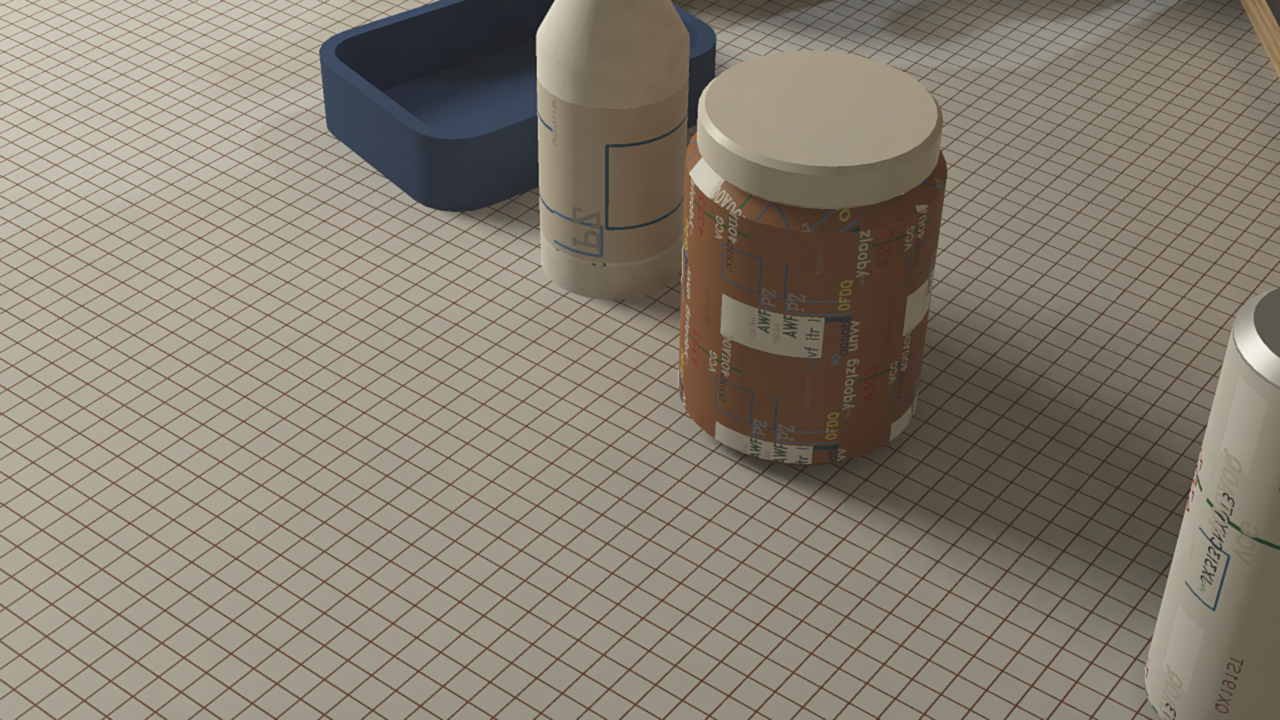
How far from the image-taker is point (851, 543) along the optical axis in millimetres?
593

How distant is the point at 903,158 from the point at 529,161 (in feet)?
0.749

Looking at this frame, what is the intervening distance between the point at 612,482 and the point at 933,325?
0.484 feet

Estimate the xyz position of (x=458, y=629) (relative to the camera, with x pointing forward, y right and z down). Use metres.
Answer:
(0.560, -0.054, 0.081)

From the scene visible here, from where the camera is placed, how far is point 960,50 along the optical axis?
858 mm

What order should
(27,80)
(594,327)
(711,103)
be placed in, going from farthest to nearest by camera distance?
(27,80), (594,327), (711,103)

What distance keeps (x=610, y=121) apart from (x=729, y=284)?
97mm

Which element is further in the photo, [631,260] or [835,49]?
[835,49]

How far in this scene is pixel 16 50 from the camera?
2.772ft

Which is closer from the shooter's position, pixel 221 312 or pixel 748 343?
pixel 748 343

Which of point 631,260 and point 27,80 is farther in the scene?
point 27,80

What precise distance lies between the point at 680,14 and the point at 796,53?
0.694 ft

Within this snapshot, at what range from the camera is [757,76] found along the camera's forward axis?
1.949 feet

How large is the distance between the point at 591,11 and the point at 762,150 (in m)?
0.111

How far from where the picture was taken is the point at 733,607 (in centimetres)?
56.9

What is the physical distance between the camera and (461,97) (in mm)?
810

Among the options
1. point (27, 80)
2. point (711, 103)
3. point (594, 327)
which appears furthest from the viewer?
point (27, 80)

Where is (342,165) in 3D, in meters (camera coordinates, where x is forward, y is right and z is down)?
(0.770, -0.123, -0.080)

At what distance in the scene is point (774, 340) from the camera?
1.923 feet

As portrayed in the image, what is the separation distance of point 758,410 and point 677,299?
0.339 ft

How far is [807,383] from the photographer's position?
59.4 centimetres

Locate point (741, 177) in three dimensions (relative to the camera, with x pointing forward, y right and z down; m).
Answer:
(0.563, 0.031, -0.055)

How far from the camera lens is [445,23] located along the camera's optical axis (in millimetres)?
817
